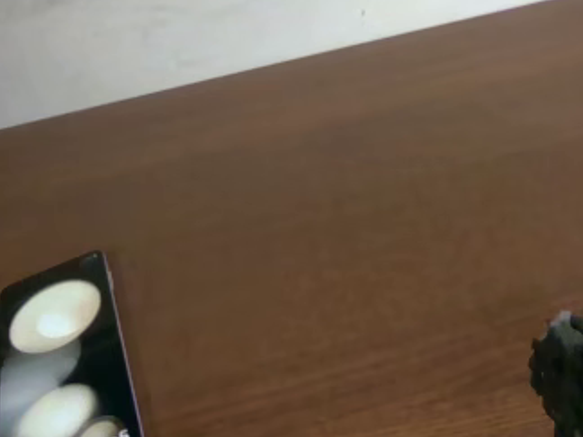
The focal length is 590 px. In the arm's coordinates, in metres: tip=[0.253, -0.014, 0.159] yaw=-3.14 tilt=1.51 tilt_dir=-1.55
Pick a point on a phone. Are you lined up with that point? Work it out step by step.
Phone: pixel (67, 416)
Where the gripper would land if lowered vertically: below the picture
Error right in the picture ≈ -0.148 m
Error up in the picture ≈ 0.117 m
Picture right, in the arm's axes = (cos(yaw), sin(yaw)) = (cos(-3.14), sin(-3.14)) = (-1.000, -0.002)
Picture up, in the arm's axes = (-sin(yaw), cos(yaw)) = (0.002, -1.000)
Move = error right × picture right + error up × picture up = -0.148 × (-1.000, -0.002) + 0.117 × (0.002, -1.000) = (0.148, -0.117) m
Goal = tip + move = (0.253, -0.014) + (0.148, -0.117) = (0.401, -0.131) m
Length of the move = √(0.148² + (-0.117)²) = 0.189 m
Lined up (within 0.02 m)? 0.189 ≥ 0.02, so no
